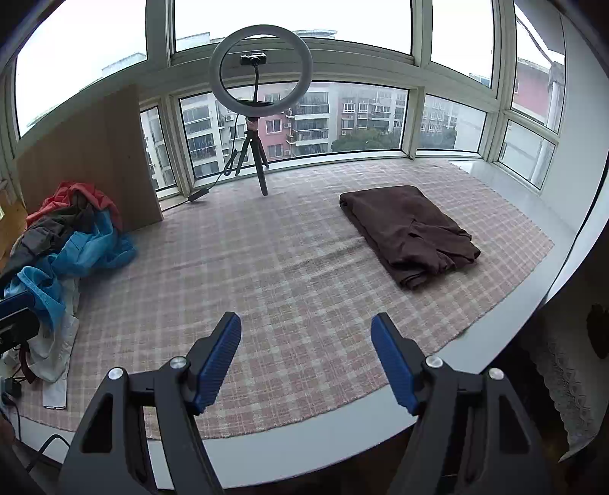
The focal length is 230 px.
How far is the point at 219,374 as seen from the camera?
80 millimetres

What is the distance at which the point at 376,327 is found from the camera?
107 mm

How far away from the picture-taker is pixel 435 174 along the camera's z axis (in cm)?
75.8

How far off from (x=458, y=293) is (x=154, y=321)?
21.81 inches

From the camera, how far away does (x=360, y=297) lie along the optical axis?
377 millimetres

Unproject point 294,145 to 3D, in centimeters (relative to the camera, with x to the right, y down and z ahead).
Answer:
(-2.8, -37.0, 74.5)

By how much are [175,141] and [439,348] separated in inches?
30.59

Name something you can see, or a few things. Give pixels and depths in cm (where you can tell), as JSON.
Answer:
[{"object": "small tripod", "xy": [253, 141], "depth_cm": 56.6}, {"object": "brown board", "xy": [88, 160]}, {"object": "folded dark brown garment", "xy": [409, 232], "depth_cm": 43.8}, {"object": "checked cloth", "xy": [297, 266], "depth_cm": 42.9}]

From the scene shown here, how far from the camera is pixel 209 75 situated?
0.402m

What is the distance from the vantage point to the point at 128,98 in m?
0.371

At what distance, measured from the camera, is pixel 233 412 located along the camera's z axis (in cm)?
24.0

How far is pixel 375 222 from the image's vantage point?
46.0 centimetres

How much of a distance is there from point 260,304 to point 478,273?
1.466 feet

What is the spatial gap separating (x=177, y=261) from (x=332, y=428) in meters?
0.421

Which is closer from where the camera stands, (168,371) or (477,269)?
(168,371)

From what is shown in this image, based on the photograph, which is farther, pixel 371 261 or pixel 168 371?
pixel 371 261

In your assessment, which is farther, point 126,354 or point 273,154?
point 273,154

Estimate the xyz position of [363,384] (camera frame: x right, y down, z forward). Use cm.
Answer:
(8.0, 17.3, 27.1)
